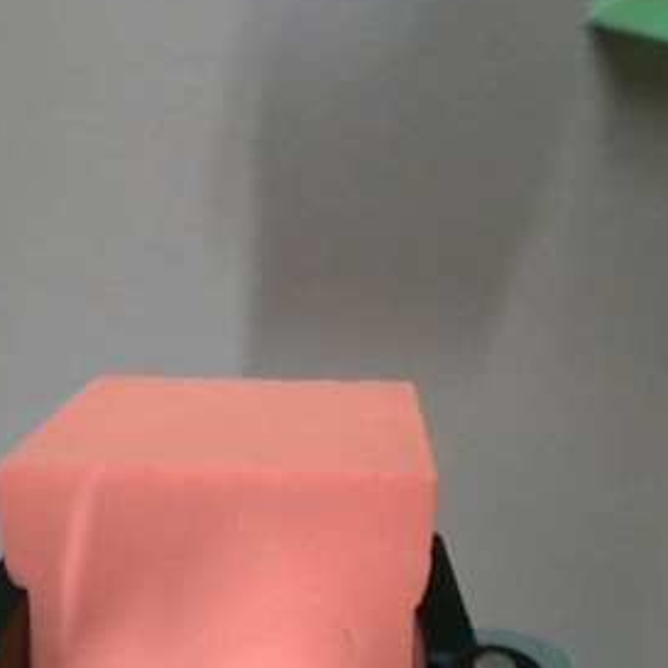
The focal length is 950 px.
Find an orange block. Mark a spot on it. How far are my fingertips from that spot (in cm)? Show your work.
Where the fingertips would meet: pixel (229, 606), depth ≈ 16.4 cm
Orange block: pixel (218, 541), depth ≈ 13.2 cm
Ahead = object depth - fingertip depth = 13.2 - 16.4 = -3.2 cm
Right of the fingertips ≈ 0.1 cm
Down from the fingertips ≈ -2.1 cm
Distance = √(ahead² + right² + down²) = √((-3.2)² + 0.1² + (-2.1)²) = 3.8 cm
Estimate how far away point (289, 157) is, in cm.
26.4
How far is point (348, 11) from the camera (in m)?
0.259
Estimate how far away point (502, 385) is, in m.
0.264
